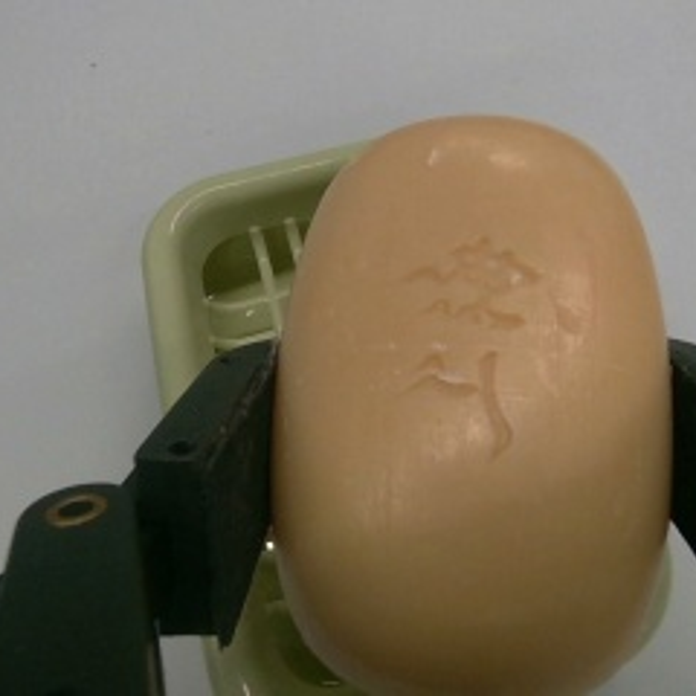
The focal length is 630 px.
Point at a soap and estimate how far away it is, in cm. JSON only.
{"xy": [471, 401], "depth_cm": 7.6}
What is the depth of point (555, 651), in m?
0.074
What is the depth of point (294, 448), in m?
0.081
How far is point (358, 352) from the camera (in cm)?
8.0
